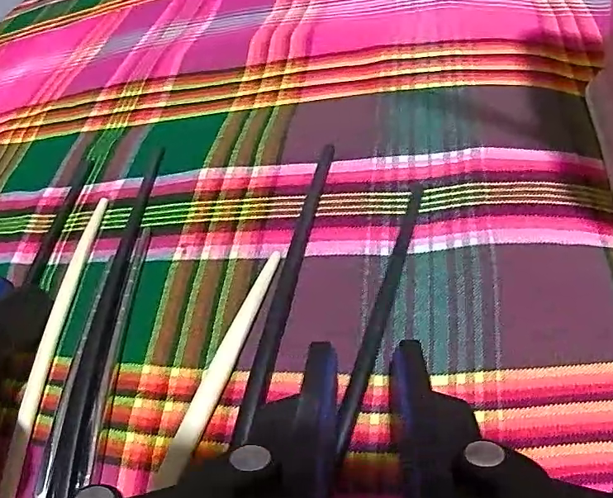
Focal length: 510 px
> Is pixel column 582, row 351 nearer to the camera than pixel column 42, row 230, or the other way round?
pixel column 582, row 351
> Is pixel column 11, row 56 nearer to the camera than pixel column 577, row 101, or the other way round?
pixel column 577, row 101
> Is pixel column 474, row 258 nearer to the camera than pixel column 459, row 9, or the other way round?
pixel column 474, row 258
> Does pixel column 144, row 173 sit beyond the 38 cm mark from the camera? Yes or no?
no
